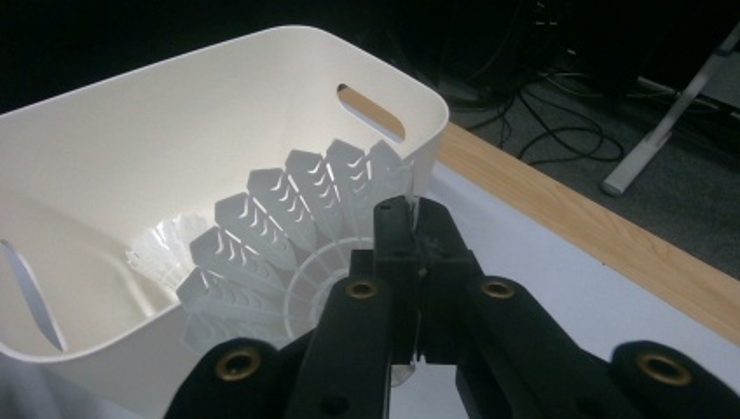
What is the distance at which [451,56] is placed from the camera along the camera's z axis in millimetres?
1455

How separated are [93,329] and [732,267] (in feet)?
5.070

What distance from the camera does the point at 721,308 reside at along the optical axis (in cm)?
35.0

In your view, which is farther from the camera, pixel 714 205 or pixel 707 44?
pixel 707 44

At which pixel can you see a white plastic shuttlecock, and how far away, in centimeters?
[280, 234], 16.4 centimeters

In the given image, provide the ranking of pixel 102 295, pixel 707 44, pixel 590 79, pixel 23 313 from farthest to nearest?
pixel 590 79
pixel 707 44
pixel 102 295
pixel 23 313

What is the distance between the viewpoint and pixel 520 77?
5.415ft

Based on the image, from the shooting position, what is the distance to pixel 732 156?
1.456 metres

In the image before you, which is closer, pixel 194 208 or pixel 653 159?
pixel 194 208

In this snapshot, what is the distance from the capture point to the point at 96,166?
27.7cm

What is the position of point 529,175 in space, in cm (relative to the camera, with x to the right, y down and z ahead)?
(19.5, -4.0, 46.0)

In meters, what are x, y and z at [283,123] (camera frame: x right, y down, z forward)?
(-0.085, -0.085, 0.378)

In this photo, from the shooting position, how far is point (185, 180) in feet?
1.112

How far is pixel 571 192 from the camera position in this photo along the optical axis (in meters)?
0.441

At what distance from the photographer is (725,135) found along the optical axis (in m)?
1.524

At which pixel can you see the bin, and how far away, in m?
[175, 131], 0.307 m

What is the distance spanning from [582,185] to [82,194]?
1.436 metres

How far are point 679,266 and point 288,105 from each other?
1.384 feet

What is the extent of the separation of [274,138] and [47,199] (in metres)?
0.189
